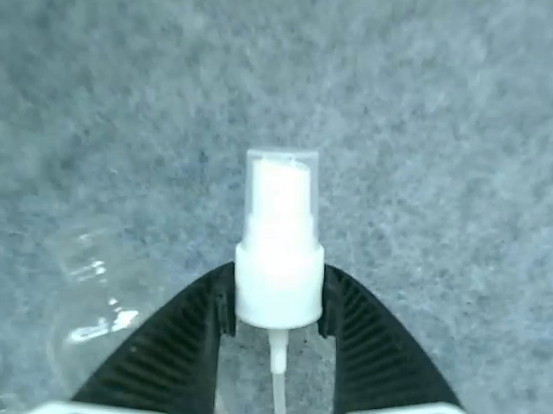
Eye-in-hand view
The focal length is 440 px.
What's the range from the camera to the spot at (513, 319)? Answer in inches. Digits only. Answer: 5.5
I want to know how far the spot at (212, 84) is from the camera. Answer in inches. Digits only. Answer: 5.2
Based on this photo, what's the distance between the spot at (209, 39) and the spot at (513, 319)? Answer in inches. Digits only. Answer: 5.0
Estimate the real-world distance between the spot at (431, 28) and the spot at (212, 84). Answer in inches. Digits only. Answer: 2.6
i need the depth for the spot at (200, 145)
Answer in inches. Digits only. Answer: 5.4
How far is the spot at (528, 319) from where the picture was taken? Answer in inches. Digits only. Answer: 5.4
